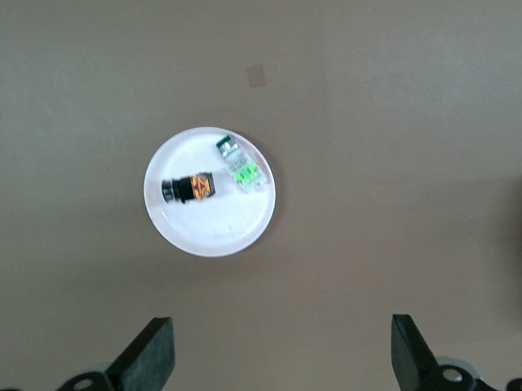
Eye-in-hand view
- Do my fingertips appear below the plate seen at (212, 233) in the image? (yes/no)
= yes
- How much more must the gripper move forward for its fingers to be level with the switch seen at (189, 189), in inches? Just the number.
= 13.9
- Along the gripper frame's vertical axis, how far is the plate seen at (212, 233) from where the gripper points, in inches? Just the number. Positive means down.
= 1.8
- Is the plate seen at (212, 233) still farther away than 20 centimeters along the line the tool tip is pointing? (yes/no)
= yes
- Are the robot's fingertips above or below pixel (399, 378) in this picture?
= above
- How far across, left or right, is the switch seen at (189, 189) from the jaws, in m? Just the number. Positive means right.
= -0.156
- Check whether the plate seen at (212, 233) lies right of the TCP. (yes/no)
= no
